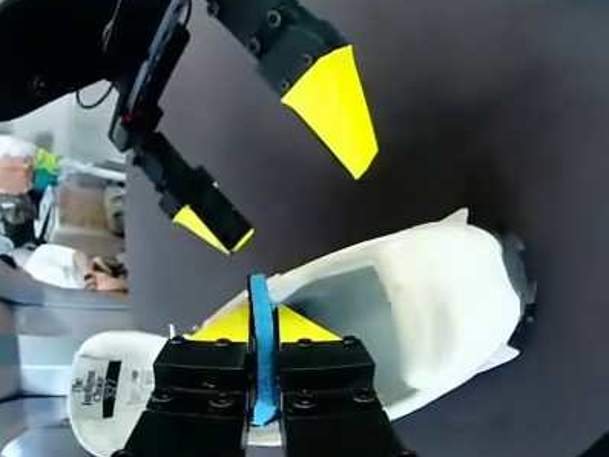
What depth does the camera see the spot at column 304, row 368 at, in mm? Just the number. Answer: 80
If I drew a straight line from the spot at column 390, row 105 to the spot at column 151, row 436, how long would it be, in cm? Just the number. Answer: 22.9
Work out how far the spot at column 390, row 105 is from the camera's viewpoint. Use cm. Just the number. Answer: 21.4
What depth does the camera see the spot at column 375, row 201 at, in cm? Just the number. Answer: 21.9
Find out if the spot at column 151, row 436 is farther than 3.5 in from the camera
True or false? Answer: False.
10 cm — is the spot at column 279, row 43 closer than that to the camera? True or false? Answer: True.
